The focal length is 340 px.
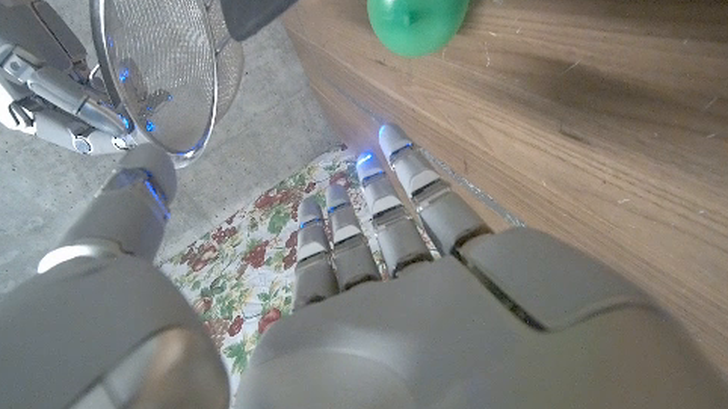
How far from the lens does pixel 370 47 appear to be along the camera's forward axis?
0.456 meters

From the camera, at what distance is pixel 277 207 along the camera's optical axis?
3.324 ft

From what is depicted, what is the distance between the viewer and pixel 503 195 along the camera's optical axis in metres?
0.353

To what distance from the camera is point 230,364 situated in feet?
2.268

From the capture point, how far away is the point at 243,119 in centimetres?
99.5

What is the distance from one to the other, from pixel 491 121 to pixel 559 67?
93 mm

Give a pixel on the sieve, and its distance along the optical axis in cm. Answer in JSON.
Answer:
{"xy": [162, 32], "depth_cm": 23.8}

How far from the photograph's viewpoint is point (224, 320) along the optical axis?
78.2cm

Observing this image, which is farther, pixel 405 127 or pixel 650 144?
pixel 405 127

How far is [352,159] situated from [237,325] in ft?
1.736

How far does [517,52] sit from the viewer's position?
0.234 meters

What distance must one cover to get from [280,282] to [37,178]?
0.686 meters

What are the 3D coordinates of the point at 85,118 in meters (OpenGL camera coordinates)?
(-0.197, 0.056, -0.230)

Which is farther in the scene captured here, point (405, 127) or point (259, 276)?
point (259, 276)

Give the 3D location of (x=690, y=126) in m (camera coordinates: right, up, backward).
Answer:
(0.153, 0.034, -0.165)

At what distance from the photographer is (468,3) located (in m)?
0.248

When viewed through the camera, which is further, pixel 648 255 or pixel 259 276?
pixel 259 276

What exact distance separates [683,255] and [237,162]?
102.8cm
